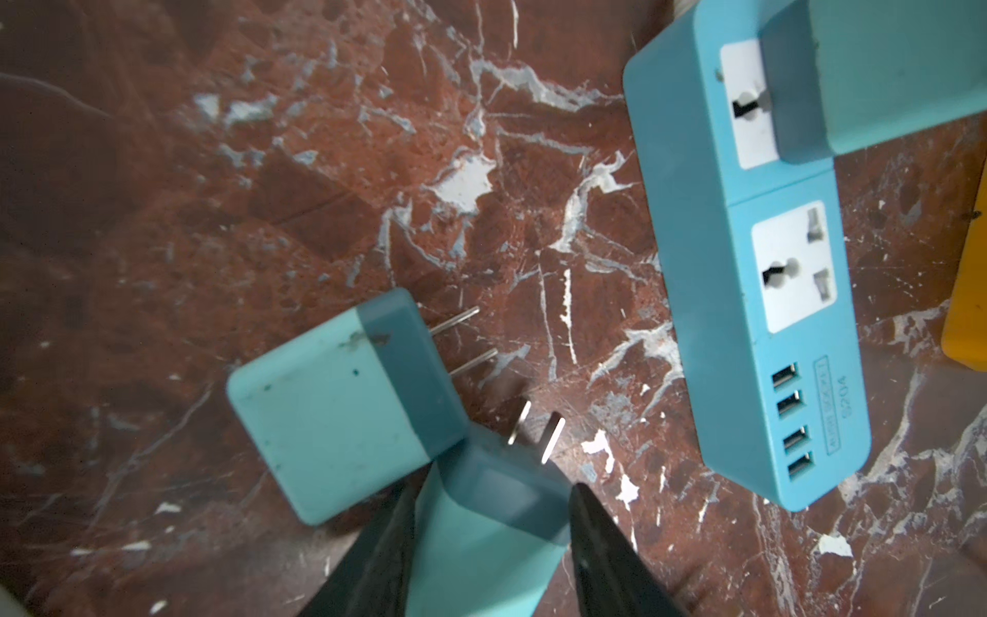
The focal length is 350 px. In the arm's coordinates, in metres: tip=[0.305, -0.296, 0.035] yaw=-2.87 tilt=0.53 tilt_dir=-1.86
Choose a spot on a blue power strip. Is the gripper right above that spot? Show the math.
Blue power strip: pixel (745, 213)
Spot straight below the gripper: (492, 502)
Offset right in the picture ≈ 0.078 m
Offset up in the picture ≈ 0.077 m
Picture right, in the arm's axes = (cos(yaw), sin(yaw)) = (cos(-2.87), sin(-2.87)) = (-0.963, -0.268)
Picture up, in the arm's axes = (-sin(yaw), cos(yaw)) = (0.268, -0.963)
Move = offset right · picture right + offset up · picture up = 0.078 · (-0.963, -0.268) + 0.077 · (0.268, -0.963) = (-0.054, -0.095) m
Goal = tip + move = (0.305, -0.296) + (-0.054, -0.095) = (0.251, -0.391) m
Length of the move = √((-0.054)² + (-0.095)²) = 0.109 m
Lined up (within 0.02 m)? 0.109 ≥ 0.02, so no
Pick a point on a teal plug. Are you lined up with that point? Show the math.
Teal plug: pixel (347, 403)
Spot straight below the gripper: (492, 502)
Offset right in the picture ≈ -0.036 m
Offset up in the picture ≈ 0.030 m
Picture right, in the arm's axes = (cos(yaw), sin(yaw)) = (cos(-2.87), sin(-2.87)) = (-0.963, -0.268)
Picture up, in the arm's axes = (-sin(yaw), cos(yaw)) = (0.268, -0.963)
Move = offset right · picture right + offset up · picture up = -0.036 · (-0.963, -0.268) + 0.030 · (0.268, -0.963) = (0.043, -0.019) m
Goal = tip + move = (0.305, -0.296) + (0.043, -0.019) = (0.348, -0.315) m
Length of the move = √(0.043² + (-0.019)²) = 0.047 m
Lined up (within 0.02 m)? 0.047 ≥ 0.02, so no
